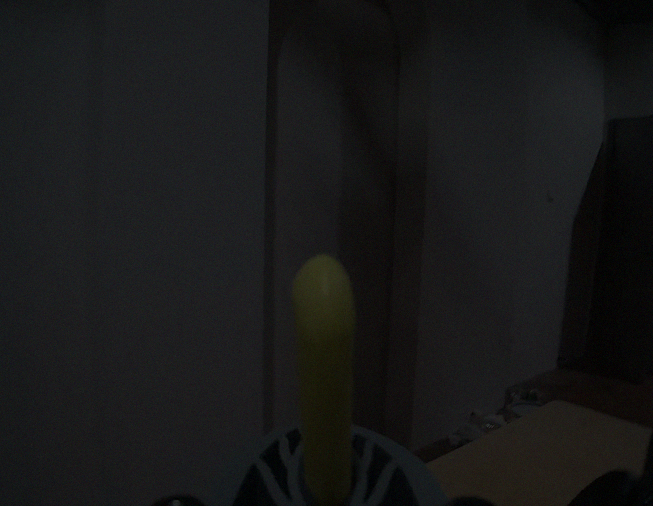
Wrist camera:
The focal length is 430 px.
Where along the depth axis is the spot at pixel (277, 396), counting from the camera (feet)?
approximately 5.5 ft
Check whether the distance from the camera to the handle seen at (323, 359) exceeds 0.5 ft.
no
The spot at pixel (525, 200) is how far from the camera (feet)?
approximately 9.4 ft
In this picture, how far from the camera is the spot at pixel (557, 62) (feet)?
approximately 10.0 ft
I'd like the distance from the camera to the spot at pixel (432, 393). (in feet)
approximately 6.5 ft
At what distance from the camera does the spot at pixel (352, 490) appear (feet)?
approximately 0.3 ft
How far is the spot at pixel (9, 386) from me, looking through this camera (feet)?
approximately 3.6 ft
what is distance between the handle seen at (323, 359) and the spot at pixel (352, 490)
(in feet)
approximately 0.1 ft
